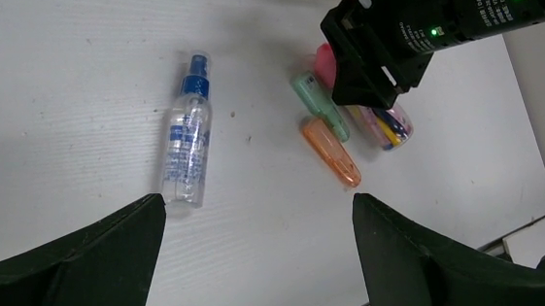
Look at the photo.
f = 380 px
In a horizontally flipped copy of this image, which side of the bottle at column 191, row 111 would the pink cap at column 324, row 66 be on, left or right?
Left
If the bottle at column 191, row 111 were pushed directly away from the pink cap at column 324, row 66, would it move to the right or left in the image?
Left
